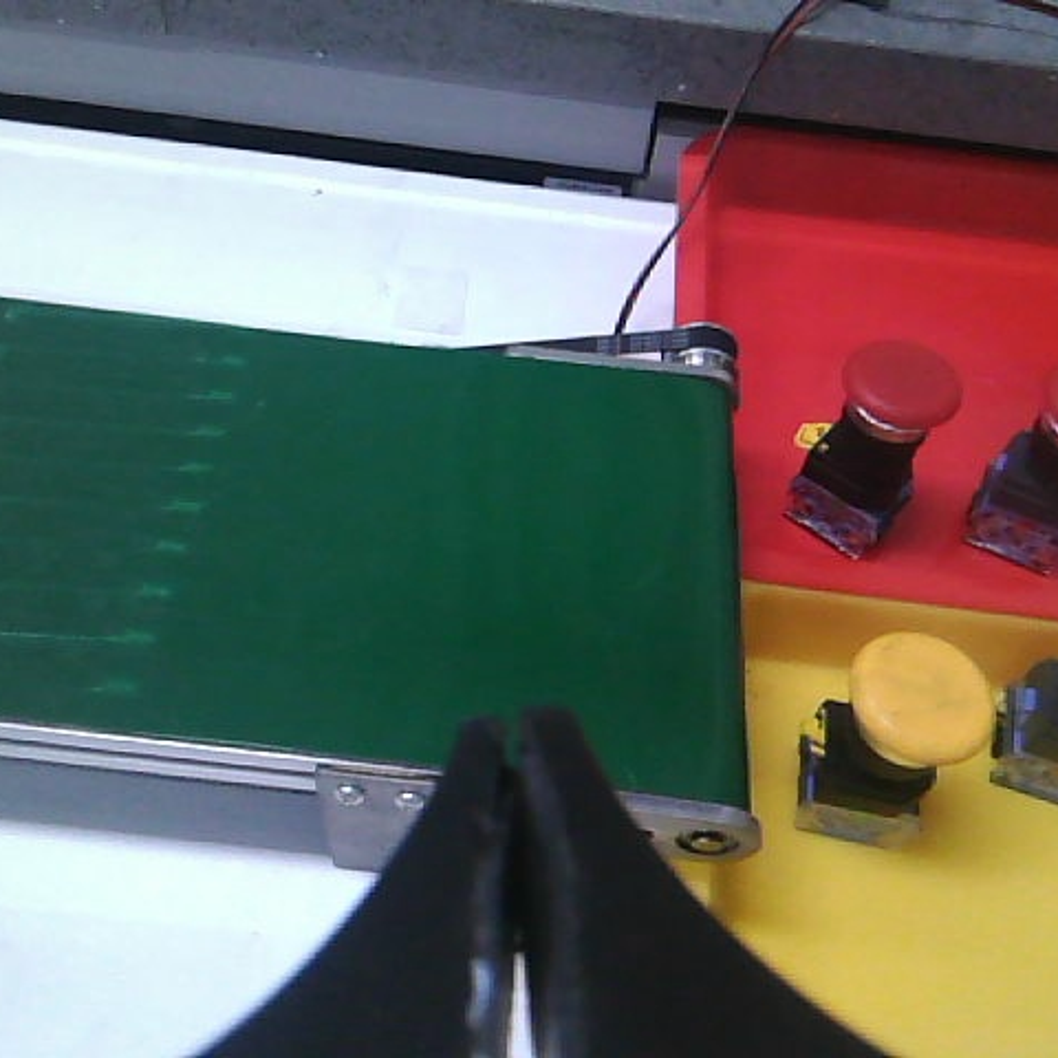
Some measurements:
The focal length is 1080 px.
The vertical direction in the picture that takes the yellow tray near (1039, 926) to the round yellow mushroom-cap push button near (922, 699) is up.
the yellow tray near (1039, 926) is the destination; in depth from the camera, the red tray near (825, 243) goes closer
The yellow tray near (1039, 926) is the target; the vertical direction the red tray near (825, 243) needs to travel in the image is down.
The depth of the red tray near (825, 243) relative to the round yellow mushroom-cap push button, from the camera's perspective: farther.
